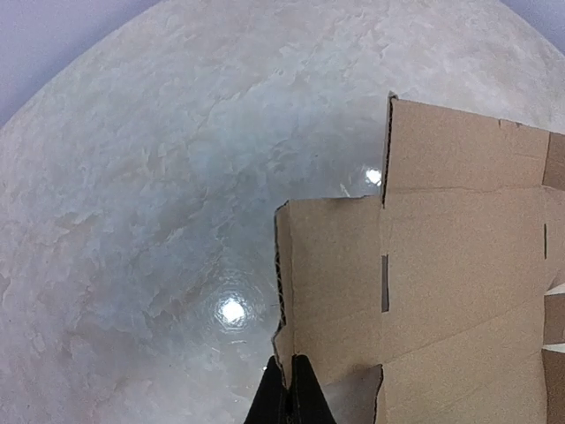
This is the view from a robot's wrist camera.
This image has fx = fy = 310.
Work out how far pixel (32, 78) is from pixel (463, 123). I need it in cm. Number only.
46.0

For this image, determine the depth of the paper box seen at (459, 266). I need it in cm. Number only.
18.0

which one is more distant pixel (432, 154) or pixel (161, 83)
pixel (161, 83)

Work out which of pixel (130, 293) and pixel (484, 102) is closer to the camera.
pixel (130, 293)

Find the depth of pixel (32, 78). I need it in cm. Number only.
27.9

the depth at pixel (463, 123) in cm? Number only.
16.6

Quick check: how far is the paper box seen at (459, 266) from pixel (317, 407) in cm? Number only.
15.9

